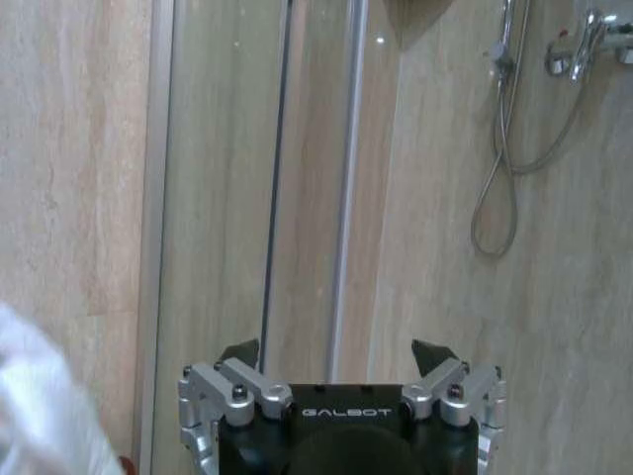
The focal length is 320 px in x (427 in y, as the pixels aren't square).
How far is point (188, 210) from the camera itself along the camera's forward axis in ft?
2.247

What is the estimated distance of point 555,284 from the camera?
2.849 ft

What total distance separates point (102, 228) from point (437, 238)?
942 mm

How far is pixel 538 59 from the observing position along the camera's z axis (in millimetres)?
902

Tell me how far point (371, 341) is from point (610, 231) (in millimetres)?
759

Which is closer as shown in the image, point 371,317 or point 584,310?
point 584,310

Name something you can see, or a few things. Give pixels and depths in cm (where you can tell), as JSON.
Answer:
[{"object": "shower glass", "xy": [308, 178]}, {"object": "towel", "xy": [40, 406]}, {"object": "shower hose", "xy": [504, 157], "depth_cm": 95.4}]

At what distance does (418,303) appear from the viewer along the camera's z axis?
3.704 feet

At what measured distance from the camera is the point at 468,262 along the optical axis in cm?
102.2

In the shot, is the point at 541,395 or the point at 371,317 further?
the point at 371,317

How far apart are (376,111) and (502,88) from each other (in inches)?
15.42

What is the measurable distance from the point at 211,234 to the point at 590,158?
3.088ft

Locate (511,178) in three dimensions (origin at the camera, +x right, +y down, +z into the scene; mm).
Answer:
(560, -142, 943)

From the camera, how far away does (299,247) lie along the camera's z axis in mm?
969

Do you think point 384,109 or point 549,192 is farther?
point 384,109

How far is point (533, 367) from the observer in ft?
2.950

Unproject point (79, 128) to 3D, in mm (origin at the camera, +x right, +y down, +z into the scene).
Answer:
(-423, -151, 562)

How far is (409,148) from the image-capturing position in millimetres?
1167
